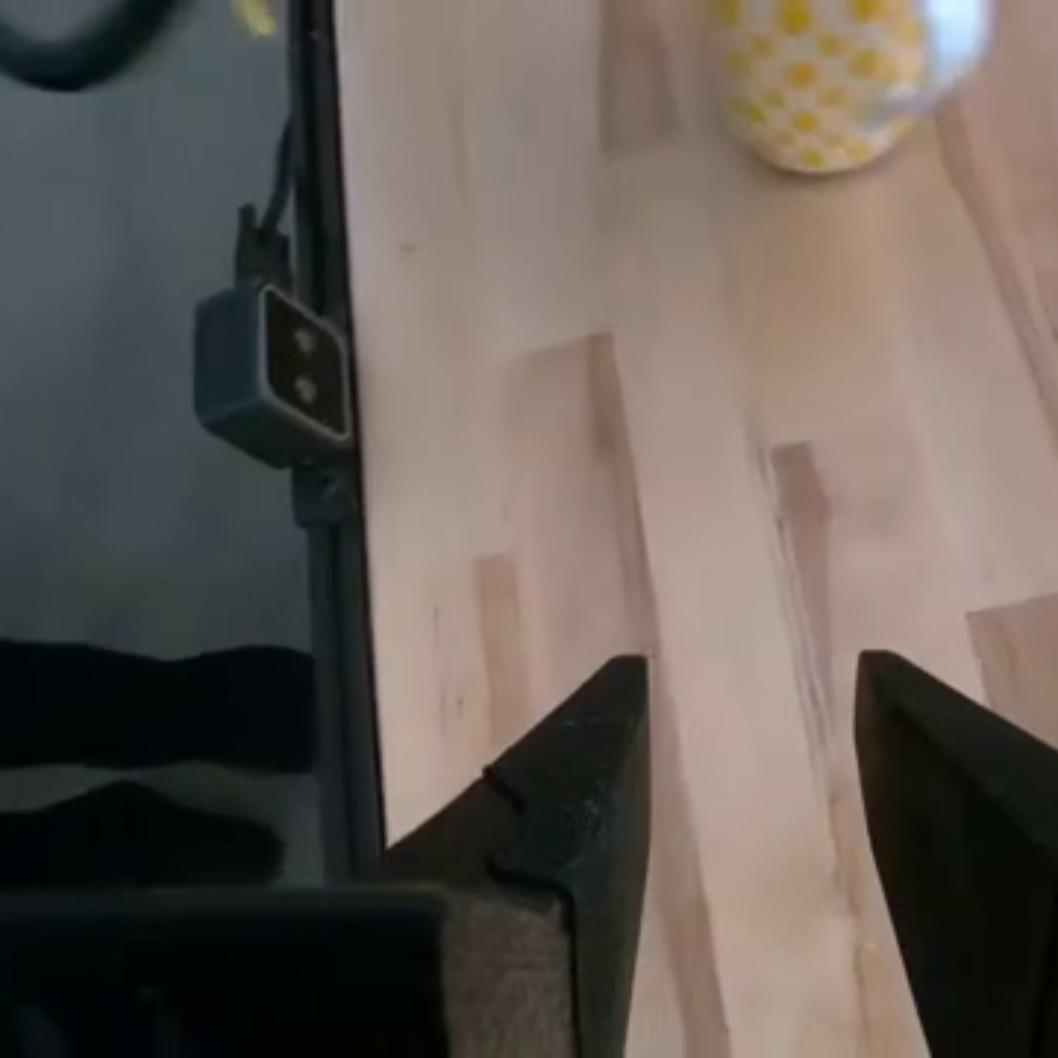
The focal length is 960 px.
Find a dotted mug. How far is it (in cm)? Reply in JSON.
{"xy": [844, 74], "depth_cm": 27.9}
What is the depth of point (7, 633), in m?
1.336
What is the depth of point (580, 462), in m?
0.315
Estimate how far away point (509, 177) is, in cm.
35.6
